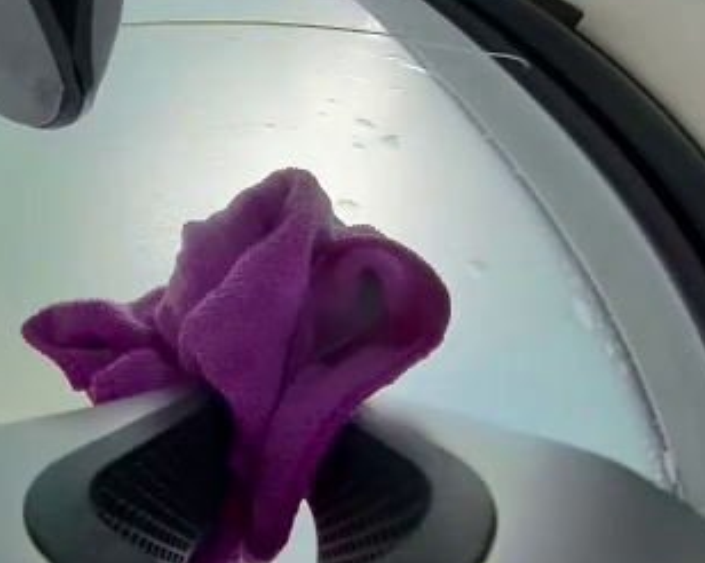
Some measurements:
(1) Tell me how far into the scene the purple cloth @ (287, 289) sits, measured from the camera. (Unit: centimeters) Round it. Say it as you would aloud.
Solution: Seven centimetres.
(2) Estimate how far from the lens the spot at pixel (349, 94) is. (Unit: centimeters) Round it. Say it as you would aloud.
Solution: Twenty-five centimetres.
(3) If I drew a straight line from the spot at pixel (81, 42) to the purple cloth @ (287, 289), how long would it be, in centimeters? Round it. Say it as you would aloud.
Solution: Nine centimetres.
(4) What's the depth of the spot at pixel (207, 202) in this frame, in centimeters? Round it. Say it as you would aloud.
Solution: Sixteen centimetres.
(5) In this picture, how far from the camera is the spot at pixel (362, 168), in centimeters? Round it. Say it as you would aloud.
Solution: Twenty-one centimetres.
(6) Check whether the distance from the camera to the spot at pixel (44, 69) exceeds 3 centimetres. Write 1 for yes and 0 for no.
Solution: 1
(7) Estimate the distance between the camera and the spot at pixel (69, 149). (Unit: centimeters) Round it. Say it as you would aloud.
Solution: Fourteen centimetres.
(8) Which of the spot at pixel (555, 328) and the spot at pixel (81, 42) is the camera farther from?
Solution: The spot at pixel (555, 328).
